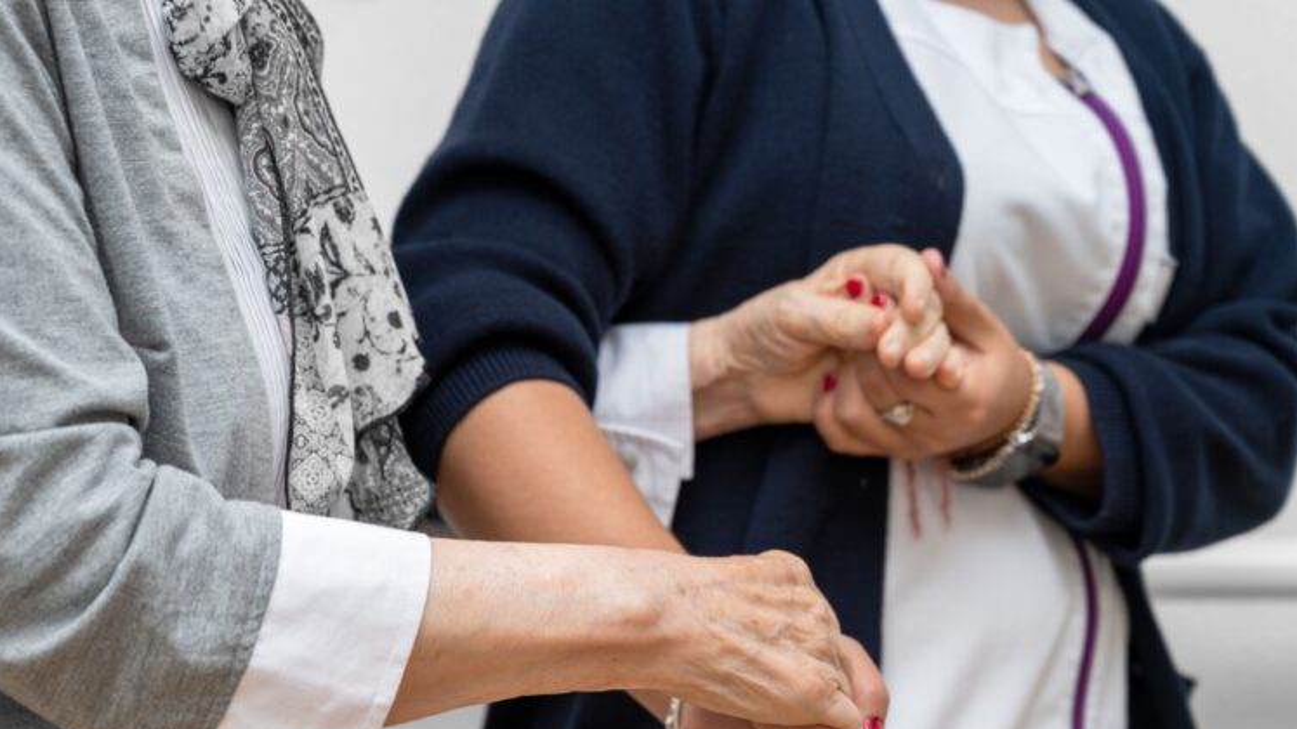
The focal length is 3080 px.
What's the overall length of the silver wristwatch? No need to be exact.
7 cm

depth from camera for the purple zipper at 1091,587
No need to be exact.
163 cm

